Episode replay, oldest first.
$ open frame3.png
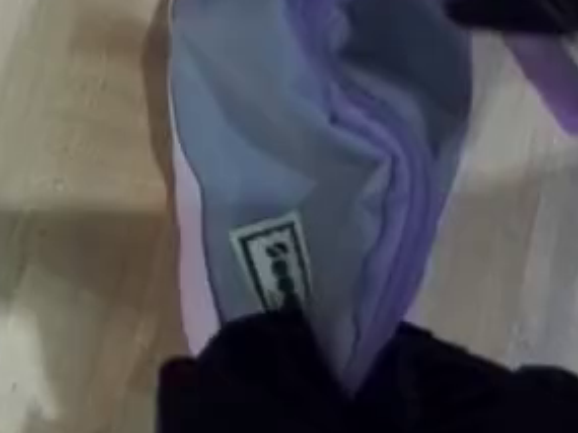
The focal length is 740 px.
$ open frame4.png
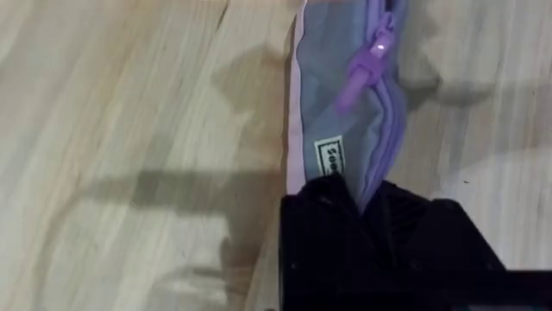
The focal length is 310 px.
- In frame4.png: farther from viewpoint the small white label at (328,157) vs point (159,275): Point (159,275).
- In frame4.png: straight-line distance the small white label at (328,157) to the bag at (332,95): 3.7 cm.
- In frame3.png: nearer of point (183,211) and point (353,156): Point (353,156).
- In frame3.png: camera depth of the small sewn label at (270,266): 19.3 cm.
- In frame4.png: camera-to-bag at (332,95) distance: 18.9 cm.
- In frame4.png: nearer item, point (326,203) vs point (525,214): Point (326,203).
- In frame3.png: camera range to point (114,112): 24.8 cm.
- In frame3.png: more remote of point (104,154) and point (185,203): Point (104,154).
